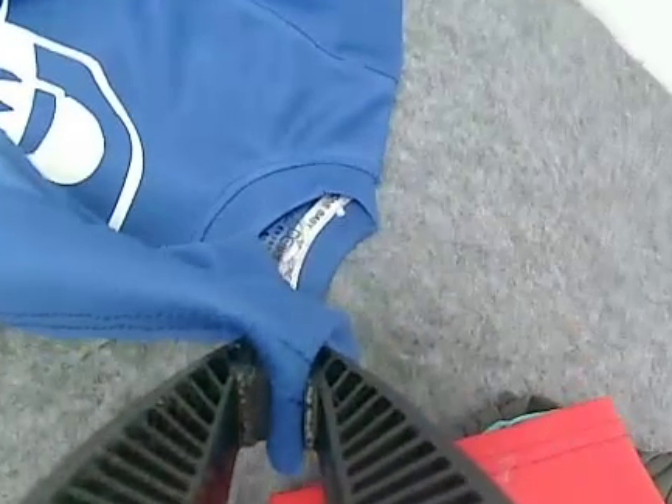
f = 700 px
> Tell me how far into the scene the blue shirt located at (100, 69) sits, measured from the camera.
About 27.1 cm
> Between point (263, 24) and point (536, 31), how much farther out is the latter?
About 10.7 cm
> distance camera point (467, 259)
About 35.5 cm
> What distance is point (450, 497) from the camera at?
About 9.2 cm
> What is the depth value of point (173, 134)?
About 27.7 cm
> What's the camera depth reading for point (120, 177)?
About 26.3 cm
